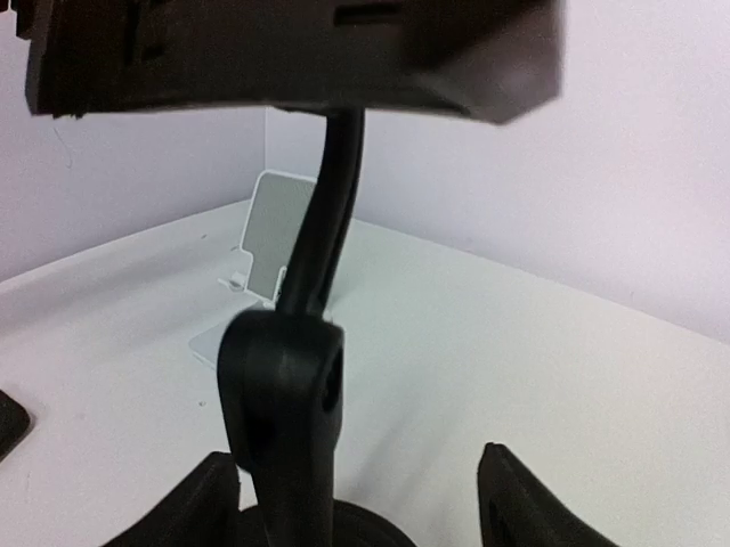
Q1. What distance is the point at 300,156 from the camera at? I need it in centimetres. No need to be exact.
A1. The depth is 64 cm.

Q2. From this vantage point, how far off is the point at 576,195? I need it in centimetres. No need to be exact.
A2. 41 cm, roughly.

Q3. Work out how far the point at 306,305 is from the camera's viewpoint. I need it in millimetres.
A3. Estimated at 64 mm.

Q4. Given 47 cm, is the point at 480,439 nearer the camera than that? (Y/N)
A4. Y

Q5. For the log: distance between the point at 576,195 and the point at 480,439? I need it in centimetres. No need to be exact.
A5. Close to 33 cm.

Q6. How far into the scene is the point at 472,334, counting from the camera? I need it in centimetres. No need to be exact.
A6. The depth is 33 cm.

